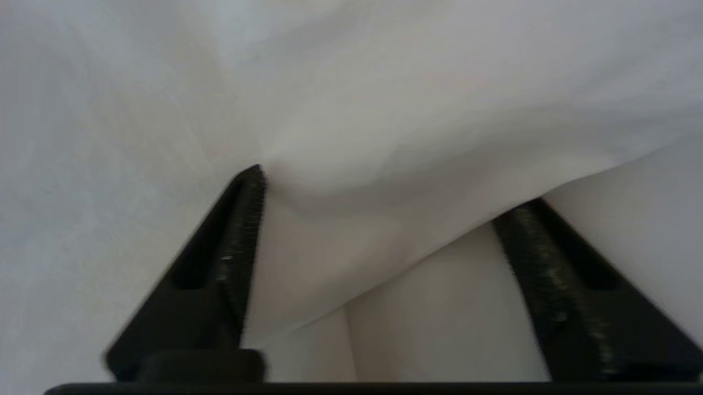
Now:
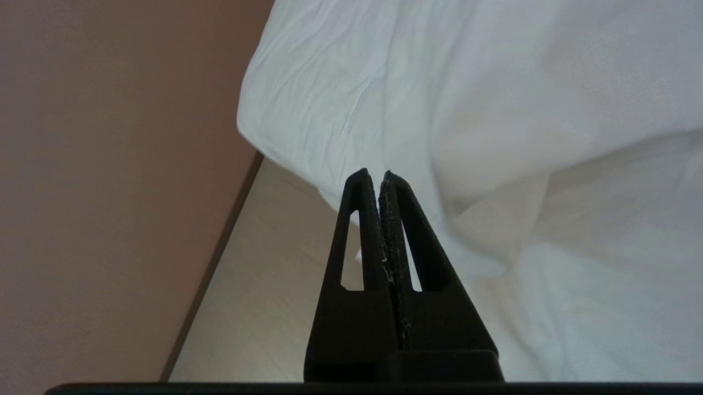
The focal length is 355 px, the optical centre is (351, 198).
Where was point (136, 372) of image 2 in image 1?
out of view
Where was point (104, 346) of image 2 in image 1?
out of view
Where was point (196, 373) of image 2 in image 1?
out of view
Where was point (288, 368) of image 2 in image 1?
out of view
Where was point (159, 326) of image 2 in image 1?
out of view
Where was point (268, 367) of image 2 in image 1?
out of view
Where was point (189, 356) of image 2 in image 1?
out of view
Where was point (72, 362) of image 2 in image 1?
out of view
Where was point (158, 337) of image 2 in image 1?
out of view
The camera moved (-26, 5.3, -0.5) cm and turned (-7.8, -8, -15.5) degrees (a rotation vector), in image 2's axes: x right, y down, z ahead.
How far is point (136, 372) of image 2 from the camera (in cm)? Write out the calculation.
Match in image 1: out of view, so can't triangulate
Depth ≈ 163.9 cm
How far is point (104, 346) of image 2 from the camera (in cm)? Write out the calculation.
Match in image 1: out of view, so can't triangulate
Depth ≈ 148.5 cm
